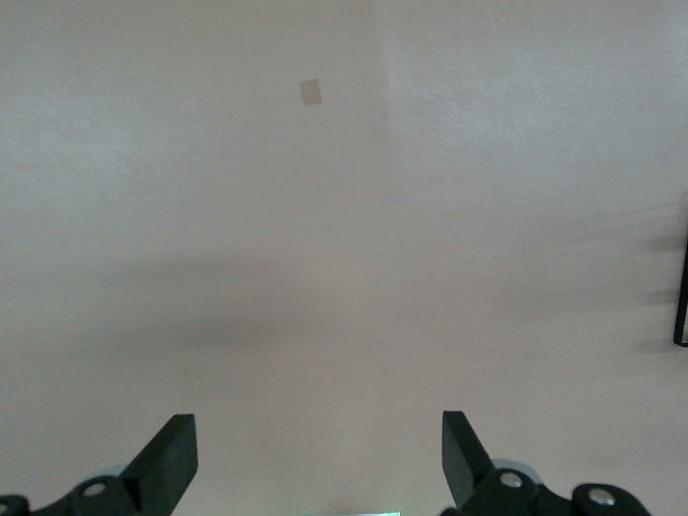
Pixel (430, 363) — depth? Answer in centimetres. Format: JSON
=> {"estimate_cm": 61.0}
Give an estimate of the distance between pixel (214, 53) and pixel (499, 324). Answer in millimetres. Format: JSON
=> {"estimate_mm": 529}
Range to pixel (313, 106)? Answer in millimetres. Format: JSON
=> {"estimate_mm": 537}
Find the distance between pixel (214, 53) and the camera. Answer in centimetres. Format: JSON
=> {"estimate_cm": 52.3}
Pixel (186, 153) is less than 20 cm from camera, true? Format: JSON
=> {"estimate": false}
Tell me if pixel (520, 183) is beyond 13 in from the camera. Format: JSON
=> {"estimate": true}
